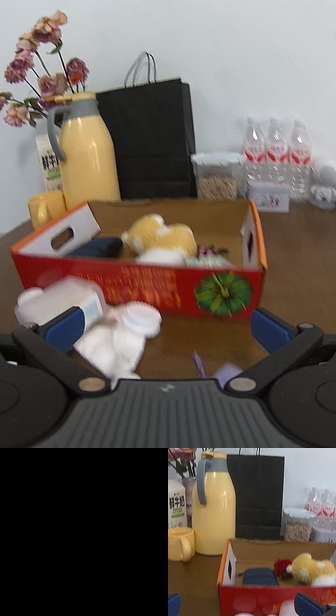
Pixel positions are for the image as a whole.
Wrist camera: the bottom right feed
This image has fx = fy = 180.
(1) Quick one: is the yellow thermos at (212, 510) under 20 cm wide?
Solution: yes
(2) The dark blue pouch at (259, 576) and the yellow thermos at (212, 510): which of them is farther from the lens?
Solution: the yellow thermos
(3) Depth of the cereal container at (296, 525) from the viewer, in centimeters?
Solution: 62.4 cm
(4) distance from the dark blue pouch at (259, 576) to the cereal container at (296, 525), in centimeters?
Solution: 34.7 cm
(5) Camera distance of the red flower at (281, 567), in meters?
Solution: 0.422 m
